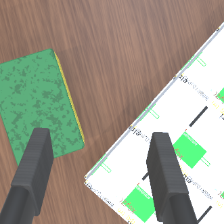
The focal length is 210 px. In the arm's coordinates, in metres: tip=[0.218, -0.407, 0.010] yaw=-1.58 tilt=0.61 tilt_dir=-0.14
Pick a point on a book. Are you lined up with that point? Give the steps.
Book: at (210, 140)
Where the gripper would land if it went straight down: (92, 122)
Offset right in the image ≈ 0.122 m
Offset up in the image ≈ -0.013 m
Image right, in the arm's axes = (cos(yaw), sin(yaw)) = (cos(-1.58), sin(-1.58)) = (-0.009, -1.000)
Image up, in the arm's axes = (-sin(yaw), cos(yaw)) = (1.000, -0.009)
Move = offset right × image right + offset up × image up = 0.122 × (-0.009, -1.000) + (-0.013) × (1.000, -0.009) = (-0.014, -0.122) m
New position = tip + move = (0.218, -0.407) + (-0.014, -0.122) = (0.204, -0.529) m
Length of the move = √((-0.014)² + (-0.122)²) = 0.123 m
Lined up (within 0.02 m)? 0.123 ≥ 0.02, so no
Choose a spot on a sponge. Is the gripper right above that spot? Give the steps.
Sponge: at (36, 102)
Where the gripper would land if it went straight down: (92, 122)
Offset right in the image ≈ -0.052 m
Offset up in the image ≈ 0.022 m
Image right, in the arm's axes = (cos(yaw), sin(yaw)) = (cos(-1.58), sin(-1.58)) = (-0.009, -1.000)
Image up, in the arm's axes = (-sin(yaw), cos(yaw)) = (1.000, -0.009)
Move = offset right × image right + offset up × image up = -0.052 × (-0.009, -1.000) + 0.022 × (1.000, -0.009) = (0.022, 0.052) m
New position = tip + move = (0.218, -0.407) + (0.022, 0.052) = (0.240, -0.355) m
Length of the move = √(0.022² + 0.052²) = 0.056 m
Lined up (within 0.02 m)? 0.056 ≥ 0.02, so no
